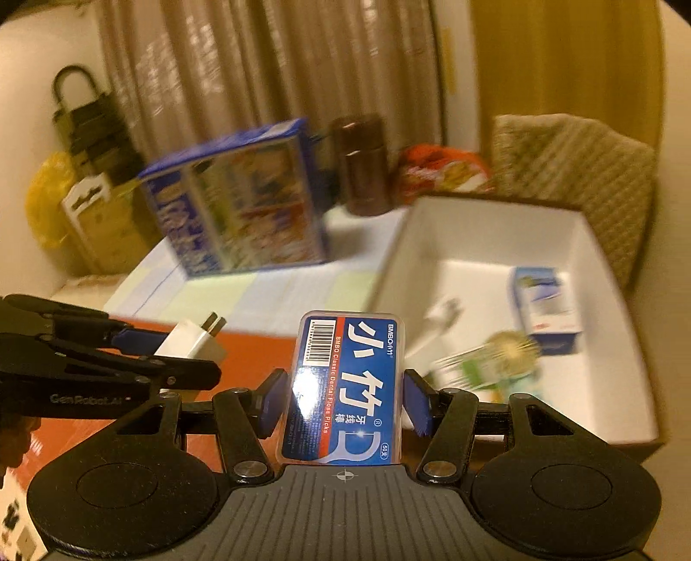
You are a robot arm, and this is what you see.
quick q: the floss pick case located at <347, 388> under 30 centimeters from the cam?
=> Yes
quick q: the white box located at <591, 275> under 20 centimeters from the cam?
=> No
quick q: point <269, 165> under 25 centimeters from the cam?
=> No
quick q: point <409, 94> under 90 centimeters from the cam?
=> No
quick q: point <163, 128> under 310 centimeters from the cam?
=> Yes
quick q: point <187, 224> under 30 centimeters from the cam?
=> No
